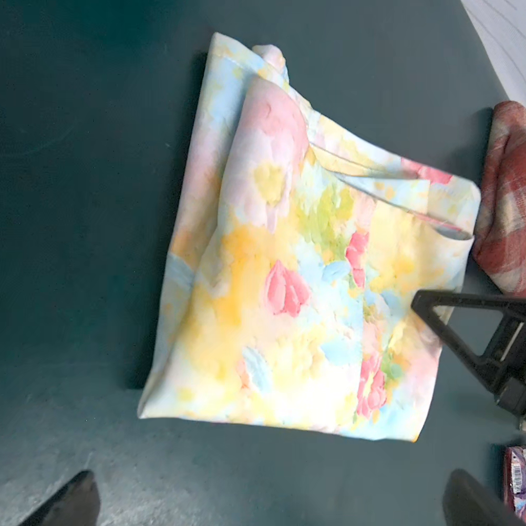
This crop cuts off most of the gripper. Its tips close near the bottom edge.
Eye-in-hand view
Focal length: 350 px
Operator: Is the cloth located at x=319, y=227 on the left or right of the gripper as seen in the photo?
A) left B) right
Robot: B
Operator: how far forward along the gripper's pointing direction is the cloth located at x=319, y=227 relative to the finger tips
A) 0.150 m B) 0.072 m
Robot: A
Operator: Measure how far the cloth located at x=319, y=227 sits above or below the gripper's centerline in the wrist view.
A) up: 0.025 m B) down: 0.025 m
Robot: A
